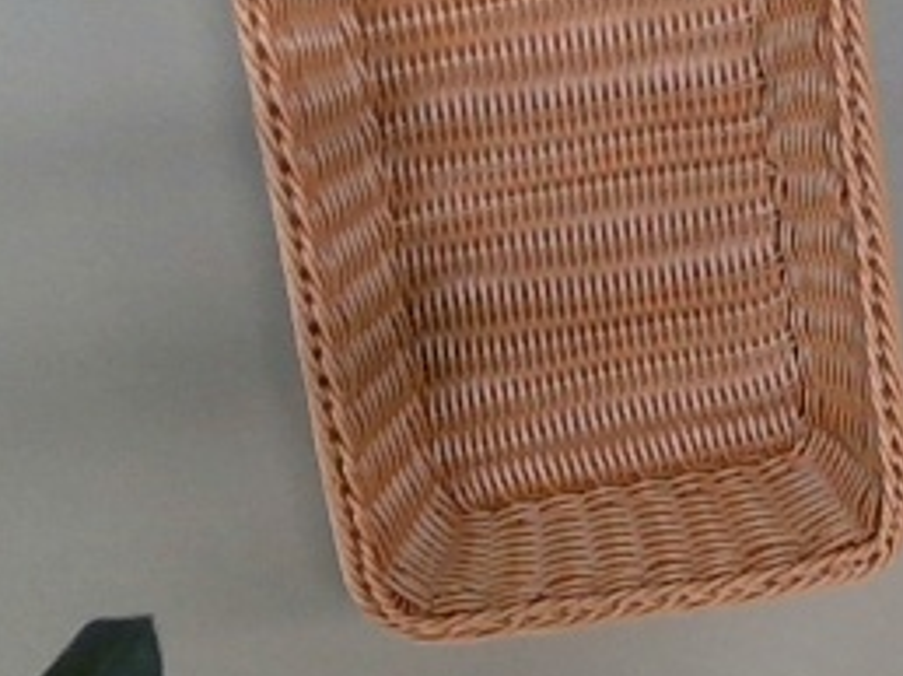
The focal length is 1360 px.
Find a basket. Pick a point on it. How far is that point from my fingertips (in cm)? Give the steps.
Where the fingertips would meet: at (563, 635), depth: about 16.4 cm
Basket: at (554, 47), depth: about 58.8 cm
Ahead = object depth - fingertip depth = 58.8 - 16.4 = 42.4 cm
Right of the fingertips: about -3.2 cm
Down from the fingertips: about -10.1 cm
Distance = sqrt(ahead^2 + right^2 + down^2) = sqrt(42.4^2 + (-3.2)^2 + (-10.1)^2) = 43.7 cm
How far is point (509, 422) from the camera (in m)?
0.622
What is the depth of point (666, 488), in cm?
62.6
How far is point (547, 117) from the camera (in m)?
0.594
